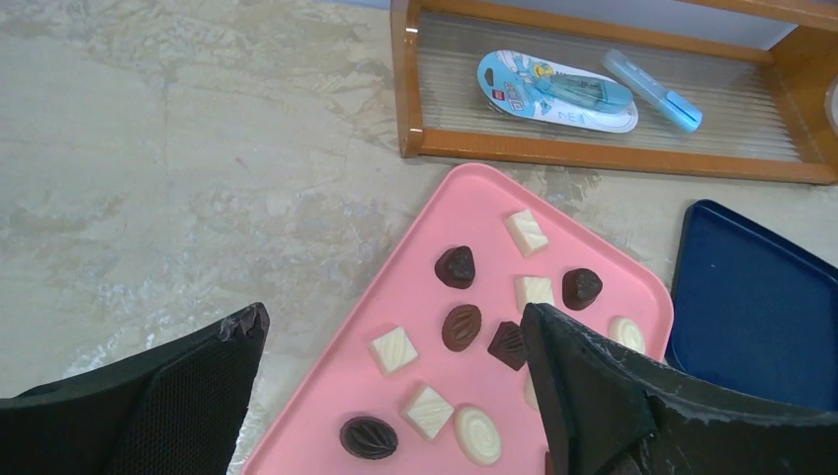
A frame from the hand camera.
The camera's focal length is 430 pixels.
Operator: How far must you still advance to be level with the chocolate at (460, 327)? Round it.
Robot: Around 3 inches.
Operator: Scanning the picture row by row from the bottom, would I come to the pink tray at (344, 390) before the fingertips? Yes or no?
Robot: Yes.
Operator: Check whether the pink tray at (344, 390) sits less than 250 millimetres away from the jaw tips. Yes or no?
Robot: Yes.
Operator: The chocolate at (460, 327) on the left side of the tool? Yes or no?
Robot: No.
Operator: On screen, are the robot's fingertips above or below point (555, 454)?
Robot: Above.
